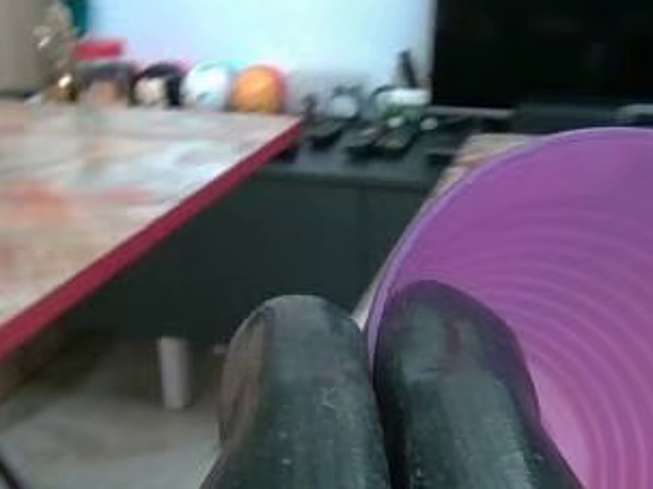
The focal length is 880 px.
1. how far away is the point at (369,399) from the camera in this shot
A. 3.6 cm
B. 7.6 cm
B
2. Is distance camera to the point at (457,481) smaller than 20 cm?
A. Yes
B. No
A
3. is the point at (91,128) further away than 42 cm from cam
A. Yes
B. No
A
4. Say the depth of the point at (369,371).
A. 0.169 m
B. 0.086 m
B
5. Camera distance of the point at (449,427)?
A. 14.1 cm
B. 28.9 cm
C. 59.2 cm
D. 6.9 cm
D
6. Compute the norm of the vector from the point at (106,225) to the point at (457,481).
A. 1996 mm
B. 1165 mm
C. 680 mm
C
